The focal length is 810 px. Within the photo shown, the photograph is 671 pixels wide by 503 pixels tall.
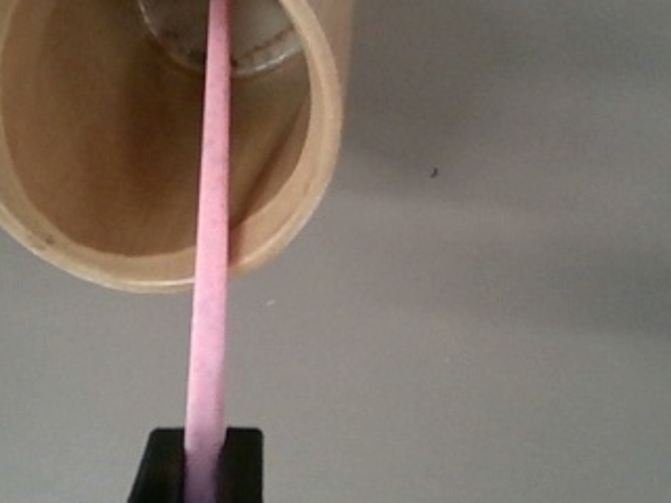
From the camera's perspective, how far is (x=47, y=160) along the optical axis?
0.194 m

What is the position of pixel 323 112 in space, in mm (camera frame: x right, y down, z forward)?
(-3, -28, 163)

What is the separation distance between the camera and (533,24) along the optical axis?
0.263 metres

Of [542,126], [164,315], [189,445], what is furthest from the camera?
[164,315]

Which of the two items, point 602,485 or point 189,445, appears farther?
point 602,485

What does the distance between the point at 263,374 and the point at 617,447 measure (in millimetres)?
144

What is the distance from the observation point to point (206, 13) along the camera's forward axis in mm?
265

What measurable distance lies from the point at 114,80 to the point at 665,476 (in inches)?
10.33

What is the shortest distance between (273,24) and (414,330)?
0.433 ft

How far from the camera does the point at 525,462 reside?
34.7 cm

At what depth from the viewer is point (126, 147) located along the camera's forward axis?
22.8 cm

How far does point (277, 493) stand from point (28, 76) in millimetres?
242

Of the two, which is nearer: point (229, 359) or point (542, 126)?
point (542, 126)

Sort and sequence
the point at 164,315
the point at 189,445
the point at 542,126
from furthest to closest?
the point at 164,315
the point at 542,126
the point at 189,445

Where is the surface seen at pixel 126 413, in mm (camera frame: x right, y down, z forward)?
(-94, 73, 364)

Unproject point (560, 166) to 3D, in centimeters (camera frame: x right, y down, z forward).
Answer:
(7.7, -3.0, 28.5)

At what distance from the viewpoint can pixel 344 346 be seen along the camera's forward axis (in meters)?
0.332

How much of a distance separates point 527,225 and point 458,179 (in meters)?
0.030

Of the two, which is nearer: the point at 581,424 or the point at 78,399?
the point at 581,424

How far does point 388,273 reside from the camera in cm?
31.3

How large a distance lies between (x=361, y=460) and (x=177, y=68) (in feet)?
0.611

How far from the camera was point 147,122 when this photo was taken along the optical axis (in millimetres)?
242

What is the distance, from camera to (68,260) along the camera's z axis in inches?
7.20
